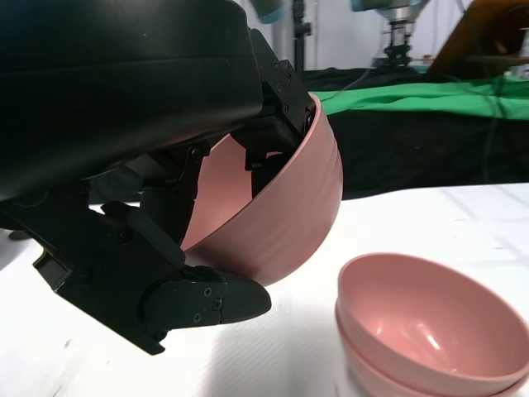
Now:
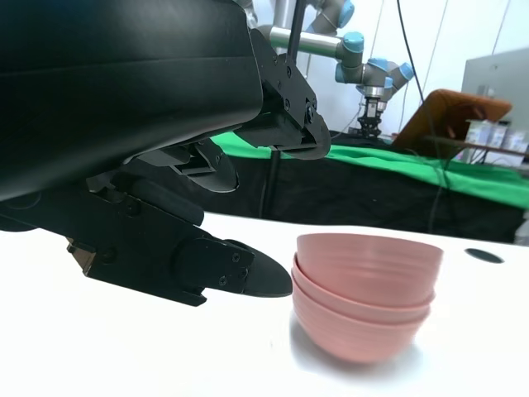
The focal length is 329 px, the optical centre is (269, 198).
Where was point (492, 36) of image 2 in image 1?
out of view
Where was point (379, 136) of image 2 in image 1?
[410, 63]
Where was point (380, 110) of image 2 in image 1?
[408, 33]
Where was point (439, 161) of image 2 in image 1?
[489, 87]
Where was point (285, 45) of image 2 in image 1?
out of view
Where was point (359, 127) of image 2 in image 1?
[384, 57]
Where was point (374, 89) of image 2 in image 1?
[398, 11]
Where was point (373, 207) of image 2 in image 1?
[416, 154]
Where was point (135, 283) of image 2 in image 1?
on the gripper
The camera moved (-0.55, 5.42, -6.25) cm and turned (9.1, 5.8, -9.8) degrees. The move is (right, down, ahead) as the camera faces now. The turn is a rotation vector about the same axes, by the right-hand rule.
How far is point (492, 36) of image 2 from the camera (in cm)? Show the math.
Same point in image 1: out of view, so can't triangulate
Depth ~ 203.3 cm
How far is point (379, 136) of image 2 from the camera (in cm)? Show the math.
Same point in image 1: (410, 63)
Lens distortion: small
With the camera's turn undone = (410, 63) rotated by (-9.1, -5.8, 9.8) degrees = (382, 145)
Parallax in y = 145 - 136 = 9 px, too small to triangulate
Depth ~ 146.7 cm
